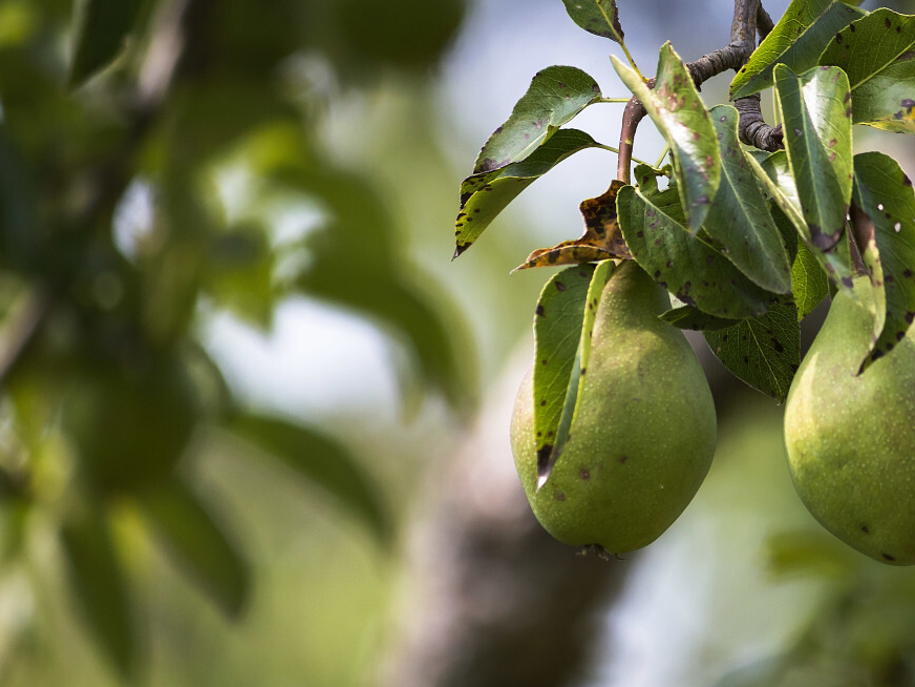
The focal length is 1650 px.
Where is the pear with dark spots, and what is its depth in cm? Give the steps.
Position in the image: (623, 429)
Opposite edges: (594, 544), (659, 286)
Size in the image = sqrt((659 - 594)**2 + (544 - 286)**2) = 266 px
Physical size ~ 8.1 cm
Distance = focal length * physical size / size in the image = 1650 * 8.1 / 266 = 50.2 cm
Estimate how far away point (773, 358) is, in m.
0.54
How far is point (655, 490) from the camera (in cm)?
50.3
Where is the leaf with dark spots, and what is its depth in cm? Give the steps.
Position in the image: (820, 160)
Opposite edges: (809, 71), (836, 284)
Size in the image = sqrt((836 - 809)**2 + (284 - 71)**2) = 215 px
Physical size ~ 5.9 cm
Distance = focal length * physical size / size in the image = 1650 * 5.9 / 215 = 45.3 cm
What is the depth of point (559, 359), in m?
0.49
